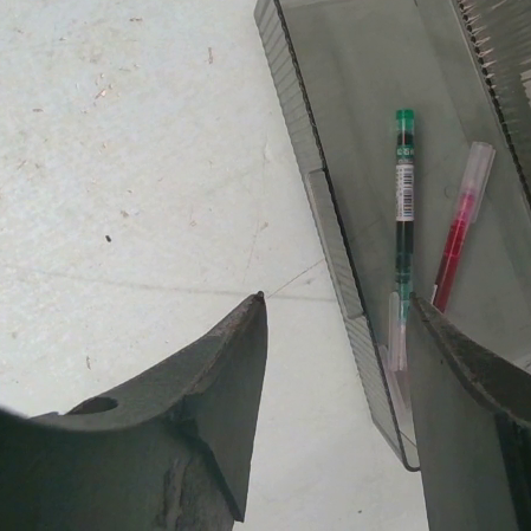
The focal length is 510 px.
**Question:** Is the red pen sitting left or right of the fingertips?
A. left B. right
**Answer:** B

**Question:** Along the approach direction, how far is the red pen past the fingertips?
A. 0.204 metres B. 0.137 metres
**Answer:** B

